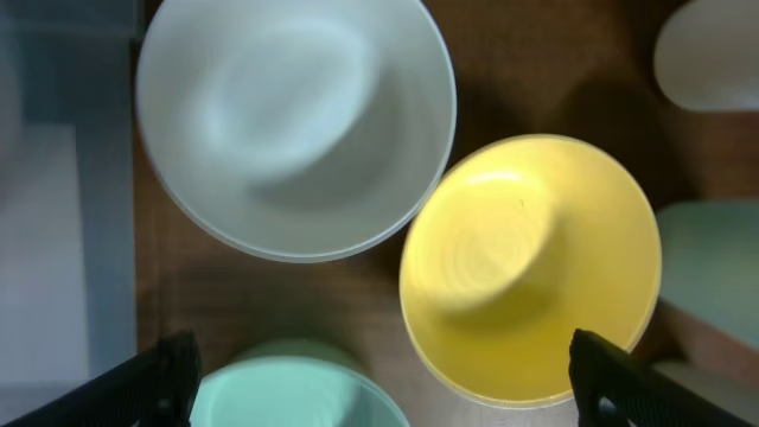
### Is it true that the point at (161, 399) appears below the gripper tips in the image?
yes

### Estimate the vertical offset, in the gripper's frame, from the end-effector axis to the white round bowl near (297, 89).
47 millimeters up

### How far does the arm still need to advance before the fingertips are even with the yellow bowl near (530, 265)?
112 millimeters

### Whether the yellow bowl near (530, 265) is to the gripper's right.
yes

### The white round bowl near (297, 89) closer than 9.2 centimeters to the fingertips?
no

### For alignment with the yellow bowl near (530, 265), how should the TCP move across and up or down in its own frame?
86 millimeters right, 45 millimeters down

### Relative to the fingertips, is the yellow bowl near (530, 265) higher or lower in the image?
higher

